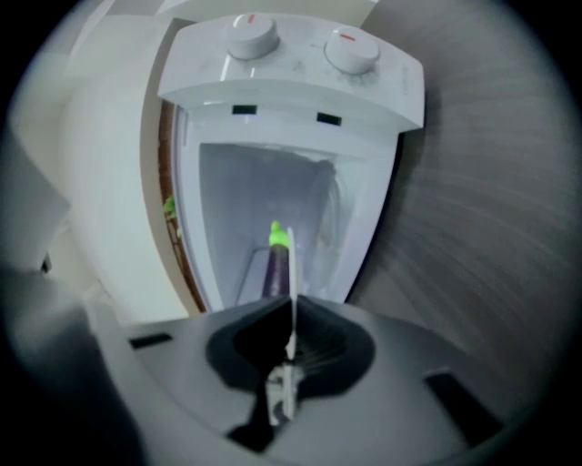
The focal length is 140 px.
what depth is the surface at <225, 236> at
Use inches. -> Somewhere near 8.4 in.
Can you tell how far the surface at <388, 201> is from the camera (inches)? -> It's about 5.7 in away.
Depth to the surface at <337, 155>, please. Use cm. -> Looks like 13.1 cm.
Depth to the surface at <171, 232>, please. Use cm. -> Somewhere near 54.0 cm.
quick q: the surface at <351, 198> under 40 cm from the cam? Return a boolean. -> True
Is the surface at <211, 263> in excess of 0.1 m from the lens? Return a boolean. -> True
